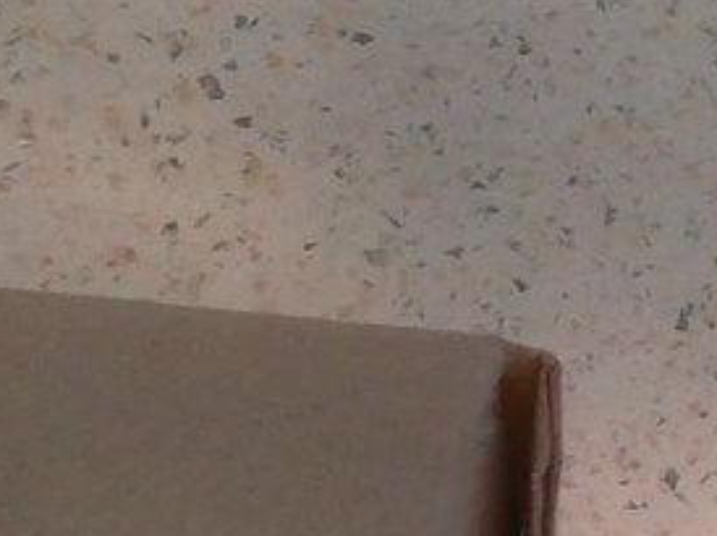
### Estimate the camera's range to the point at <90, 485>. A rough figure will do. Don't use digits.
Seventy-five millimetres.

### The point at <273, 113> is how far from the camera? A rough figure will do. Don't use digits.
One hundred eighty-six millimetres.

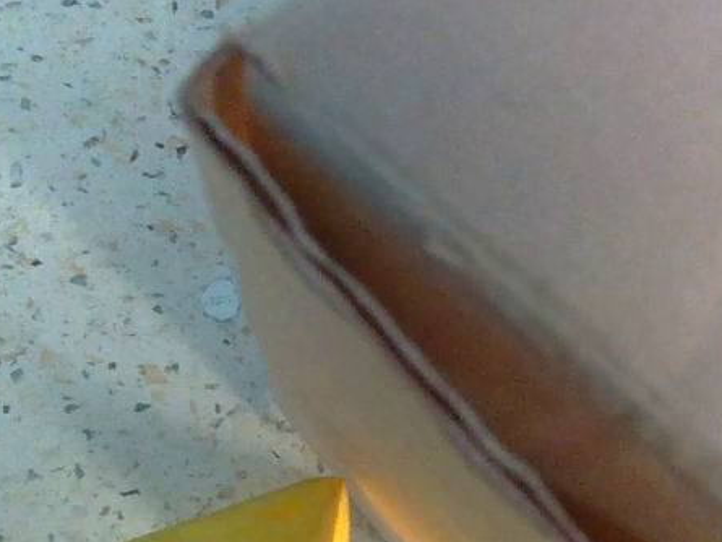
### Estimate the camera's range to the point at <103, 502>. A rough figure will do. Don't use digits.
One hundred fifteen millimetres.

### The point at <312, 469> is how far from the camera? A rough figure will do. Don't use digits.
One hundred twenty-three millimetres.

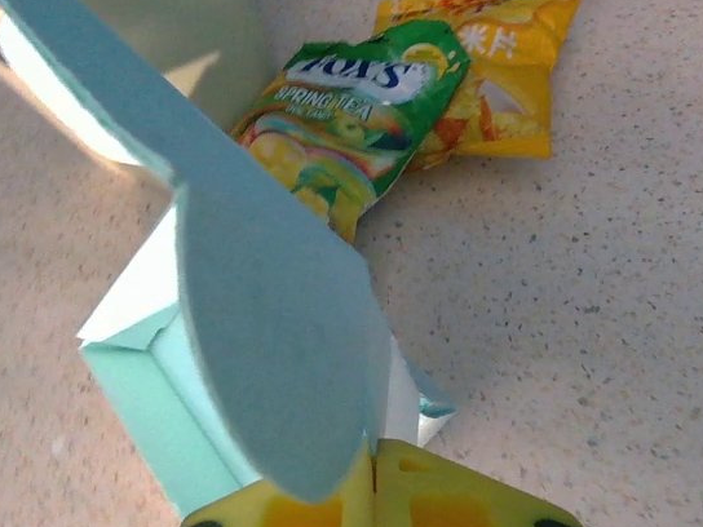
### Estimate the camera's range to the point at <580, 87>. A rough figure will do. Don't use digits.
Two hundred ninety-six millimetres.

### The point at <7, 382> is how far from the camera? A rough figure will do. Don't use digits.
Three hundred millimetres.

